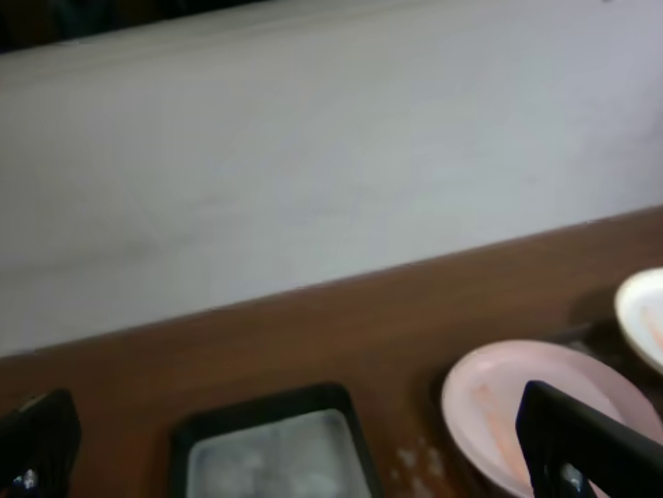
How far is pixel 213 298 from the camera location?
663 millimetres

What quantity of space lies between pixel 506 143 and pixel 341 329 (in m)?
0.347

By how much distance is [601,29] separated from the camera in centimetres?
59.2

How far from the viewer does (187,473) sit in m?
0.437

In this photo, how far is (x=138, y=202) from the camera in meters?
0.566

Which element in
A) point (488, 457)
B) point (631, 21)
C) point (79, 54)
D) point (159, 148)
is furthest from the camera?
point (631, 21)

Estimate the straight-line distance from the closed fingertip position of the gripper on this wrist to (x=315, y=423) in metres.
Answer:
0.411

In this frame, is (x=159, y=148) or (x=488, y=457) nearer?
(x=488, y=457)

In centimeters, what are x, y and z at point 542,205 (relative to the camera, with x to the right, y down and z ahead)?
(32.4, -6.7, 71.4)

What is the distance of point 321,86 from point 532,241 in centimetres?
41.7

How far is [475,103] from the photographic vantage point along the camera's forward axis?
602mm

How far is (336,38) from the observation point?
52.4 centimetres

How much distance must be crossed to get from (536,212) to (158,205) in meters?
0.563

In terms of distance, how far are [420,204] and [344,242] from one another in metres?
0.123

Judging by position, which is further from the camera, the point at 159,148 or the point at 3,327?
the point at 3,327

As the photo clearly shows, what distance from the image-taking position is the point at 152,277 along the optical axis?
0.623m

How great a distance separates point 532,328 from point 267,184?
14.98 inches

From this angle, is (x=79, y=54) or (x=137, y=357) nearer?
(x=79, y=54)

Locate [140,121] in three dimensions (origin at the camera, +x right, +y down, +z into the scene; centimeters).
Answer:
(-22.8, -15.3, 51.9)

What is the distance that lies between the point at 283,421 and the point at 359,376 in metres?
0.104

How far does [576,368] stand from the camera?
0.491 metres

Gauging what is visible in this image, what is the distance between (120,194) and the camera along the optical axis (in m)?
0.555

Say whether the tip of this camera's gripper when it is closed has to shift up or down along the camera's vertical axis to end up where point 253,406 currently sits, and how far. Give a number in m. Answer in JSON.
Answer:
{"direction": "down", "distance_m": 0.132}

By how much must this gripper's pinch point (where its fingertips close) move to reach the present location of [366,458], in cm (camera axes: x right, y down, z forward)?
(4.0, 16.4, 33.0)

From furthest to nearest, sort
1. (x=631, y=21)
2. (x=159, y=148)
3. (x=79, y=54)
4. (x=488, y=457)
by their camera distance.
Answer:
(x=631, y=21), (x=159, y=148), (x=79, y=54), (x=488, y=457)

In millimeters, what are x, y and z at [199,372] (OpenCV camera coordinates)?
(-170, 159, 564)

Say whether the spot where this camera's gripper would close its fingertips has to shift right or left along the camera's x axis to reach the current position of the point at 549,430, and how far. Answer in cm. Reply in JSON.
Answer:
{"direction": "right", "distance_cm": 4.9}
